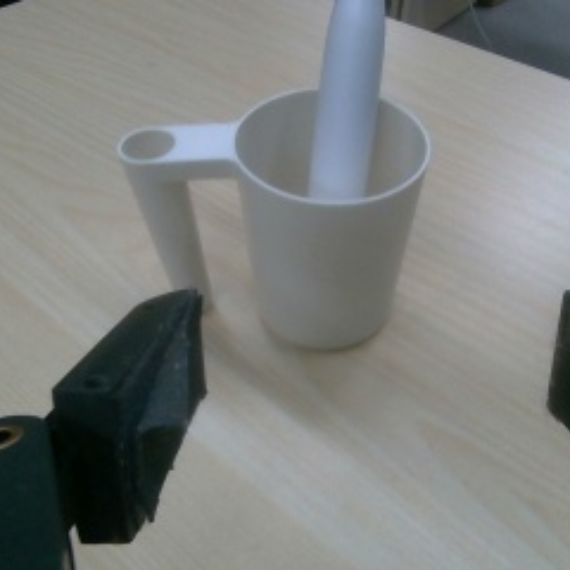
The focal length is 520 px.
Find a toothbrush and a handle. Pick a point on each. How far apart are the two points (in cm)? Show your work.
Toothbrush: pixel (357, 34), depth ≈ 19.1 cm
Handle: pixel (172, 155), depth ≈ 18.7 cm
Gap across the image ≈ 8.2 cm
Depth gap = 19.1 - 18.7 = 0.4 cm
Straight-line distance = √(gap across the image² + depth gap²) = √(8.2² + 0.4²) = 8.2 cm
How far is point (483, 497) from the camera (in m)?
0.212
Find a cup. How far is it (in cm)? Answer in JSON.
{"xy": [324, 245], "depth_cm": 19.0}
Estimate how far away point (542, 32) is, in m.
2.196
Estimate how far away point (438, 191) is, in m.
0.337
